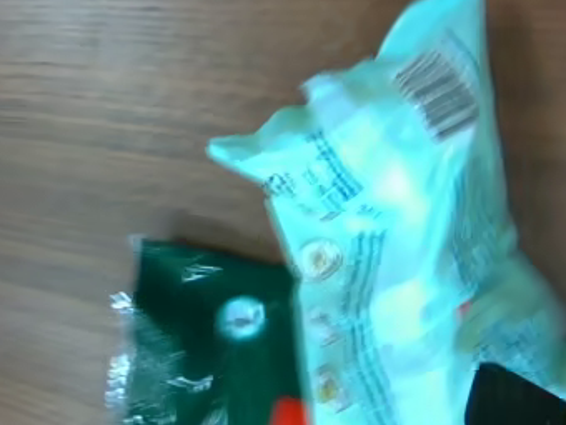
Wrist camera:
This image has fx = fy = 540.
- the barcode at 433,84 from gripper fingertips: 91 mm
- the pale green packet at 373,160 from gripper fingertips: 72 mm
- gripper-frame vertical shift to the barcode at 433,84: 40 mm up
